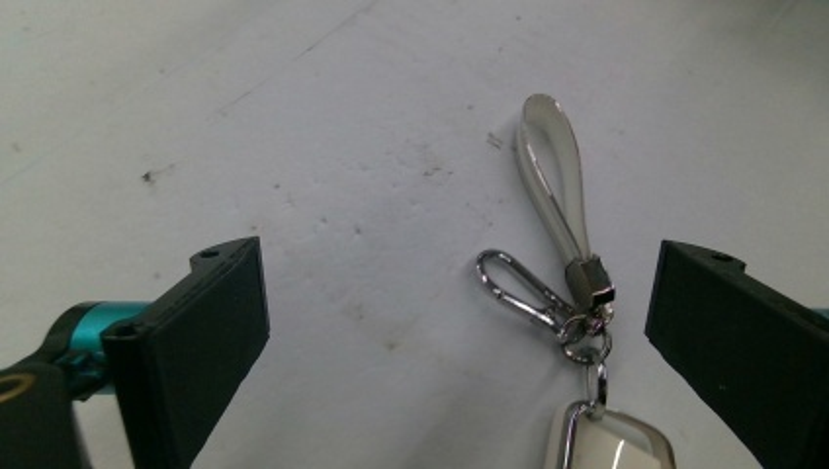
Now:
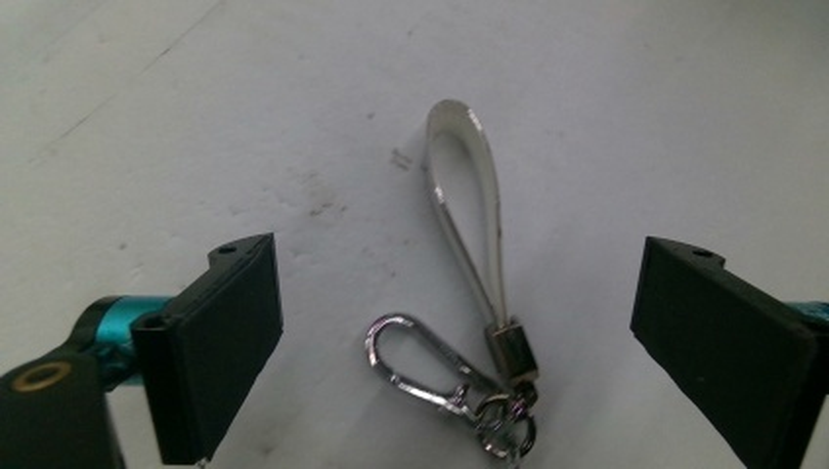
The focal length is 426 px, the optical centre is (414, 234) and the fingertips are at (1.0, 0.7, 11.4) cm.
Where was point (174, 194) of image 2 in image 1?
[317, 152]
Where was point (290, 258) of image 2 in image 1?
[408, 206]
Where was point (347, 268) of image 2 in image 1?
[454, 216]
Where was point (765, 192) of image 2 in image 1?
[790, 189]
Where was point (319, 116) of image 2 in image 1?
[430, 104]
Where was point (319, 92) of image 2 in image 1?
[429, 87]
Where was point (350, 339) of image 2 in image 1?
[457, 268]
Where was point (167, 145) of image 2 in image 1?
[311, 116]
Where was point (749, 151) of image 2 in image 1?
[776, 157]
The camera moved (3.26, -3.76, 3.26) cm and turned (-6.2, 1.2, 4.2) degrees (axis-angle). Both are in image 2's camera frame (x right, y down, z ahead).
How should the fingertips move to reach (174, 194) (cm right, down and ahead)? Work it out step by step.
Match in image 1: (317, 152)
Lens distortion: small
Without the rotation = (317, 152) rotated by (6.2, -1.2, -4.2) degrees = (297, 110)
Shift in x = 297 - 174 = 123 px
Pixels from centre = 297 - 414 = -117 px
Depth = (focal length · move right - pixels from centre · move ahead) / shift = (426 · 3.26 - (-117) · 3.26) / 123 = (1388.76 - (-381.42)) / 123 = 1770.18 / 123 = 14.4 cm
Right of the camera = (x - centre x) · depth / focal length = (174 - 414) · 14.4 / 426 = -8.1 cm
Down from the camera = (y - centre y) · depth / focal length = (194 - 234) · 14.4 / 426 = -1.4 cm
Offset = (right, down, depth) - fingertips = (-8.1, -1.4, 14.4) - (1.0, 0.7, 11.4) = (-9.1, -2.1, 3.0) cm
Between the fingers? no
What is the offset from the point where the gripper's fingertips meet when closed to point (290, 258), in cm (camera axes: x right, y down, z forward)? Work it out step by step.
Match in image 1: (408, 206)
Lens distortion: small
Without the rotation = (408, 206) rotated by (6.2, -1.2, -4.2) degrees = (395, 160)
Shift in x = 395 - 290 = 105 px
Pixels from centre = 395 - 414 = -19 px
Depth = (focal length · move right - pixels from centre · move ahead) / shift = (426 · 3.26 - (-19) · 3.26) / 105 = (1388.76 - (-61.94)) / 105 = 1450.7 / 105 = 13.8 cm
Right of the camera = (x - centre x) · depth / focal length = (290 - 414) · 13.8 / 426 = -4.0 cm
Down from the camera = (y - centre y) · depth / focal length = (258 - 234) · 13.8 / 426 = 0.8 cm
Offset = (right, down, depth) - fingertips = (-4.0, 0.8, 13.8) - (1.0, 0.7, 11.4) = (-5.0, 0.1, 2.4) cm
Between the fingers? no
